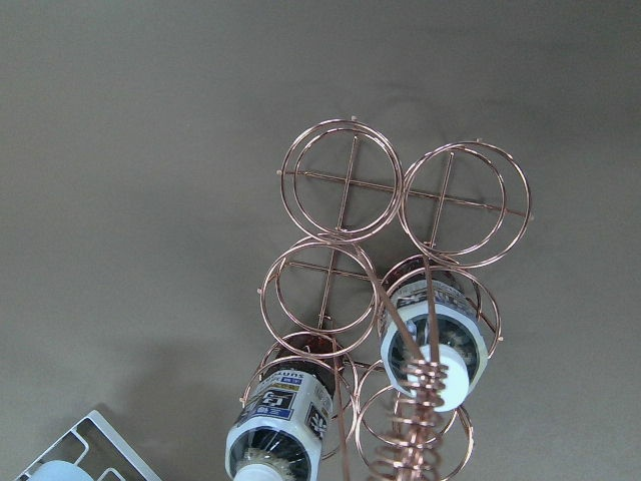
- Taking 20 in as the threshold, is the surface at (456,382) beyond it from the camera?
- No
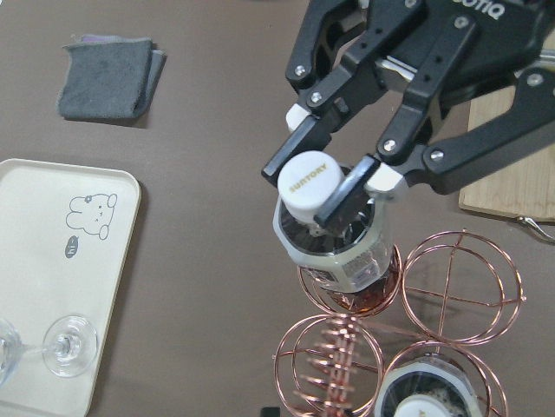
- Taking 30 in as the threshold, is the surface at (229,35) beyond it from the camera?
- No
